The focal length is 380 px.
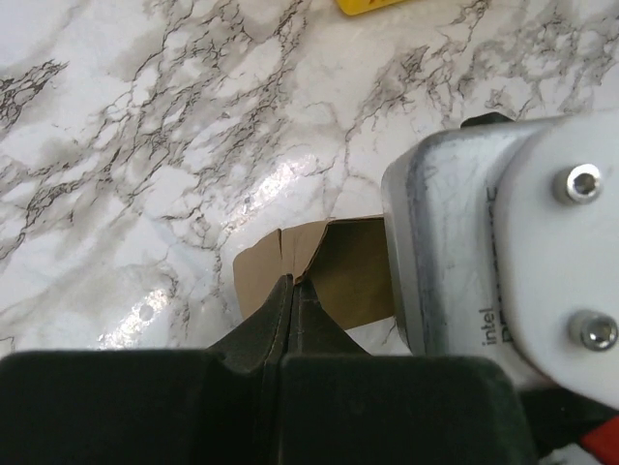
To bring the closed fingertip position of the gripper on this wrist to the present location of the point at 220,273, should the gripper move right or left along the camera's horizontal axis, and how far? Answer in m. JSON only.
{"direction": "left", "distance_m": 0.061}

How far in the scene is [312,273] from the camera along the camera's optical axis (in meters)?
0.164

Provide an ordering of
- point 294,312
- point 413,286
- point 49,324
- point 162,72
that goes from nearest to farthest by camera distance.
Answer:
point 413,286 < point 294,312 < point 49,324 < point 162,72

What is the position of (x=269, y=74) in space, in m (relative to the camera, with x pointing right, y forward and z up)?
(-0.035, 0.313, 0.135)

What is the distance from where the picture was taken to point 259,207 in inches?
11.46

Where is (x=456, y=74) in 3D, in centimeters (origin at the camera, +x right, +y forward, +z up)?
(13.9, 36.2, 15.7)

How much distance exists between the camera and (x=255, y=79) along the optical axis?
0.309m

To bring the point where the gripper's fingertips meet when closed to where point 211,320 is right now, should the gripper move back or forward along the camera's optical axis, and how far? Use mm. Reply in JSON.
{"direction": "forward", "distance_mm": 119}

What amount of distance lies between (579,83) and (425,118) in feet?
0.661

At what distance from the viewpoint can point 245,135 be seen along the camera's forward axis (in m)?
0.298

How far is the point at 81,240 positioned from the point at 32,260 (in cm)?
3.1

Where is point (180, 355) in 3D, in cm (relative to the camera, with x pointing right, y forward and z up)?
(-1.2, 3.4, -1.1)

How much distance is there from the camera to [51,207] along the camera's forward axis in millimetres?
255

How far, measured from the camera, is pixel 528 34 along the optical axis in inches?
15.58

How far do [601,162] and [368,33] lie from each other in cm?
34.3

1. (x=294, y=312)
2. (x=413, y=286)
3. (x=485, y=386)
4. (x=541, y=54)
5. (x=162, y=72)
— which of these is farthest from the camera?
(x=541, y=54)

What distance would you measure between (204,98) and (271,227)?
11.4 centimetres

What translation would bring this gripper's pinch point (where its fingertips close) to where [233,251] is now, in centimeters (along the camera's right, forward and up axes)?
(-5.2, 13.1, 0.8)

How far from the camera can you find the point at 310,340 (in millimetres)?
84

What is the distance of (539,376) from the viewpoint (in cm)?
5.5

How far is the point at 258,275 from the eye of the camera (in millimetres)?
197

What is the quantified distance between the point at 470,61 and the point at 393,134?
12.4cm

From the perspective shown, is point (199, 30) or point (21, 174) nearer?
point (21, 174)

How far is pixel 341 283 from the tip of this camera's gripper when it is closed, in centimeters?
3.0

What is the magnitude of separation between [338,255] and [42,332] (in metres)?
0.205

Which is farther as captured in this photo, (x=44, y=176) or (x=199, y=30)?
(x=199, y=30)

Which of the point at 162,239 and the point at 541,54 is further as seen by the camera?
the point at 541,54
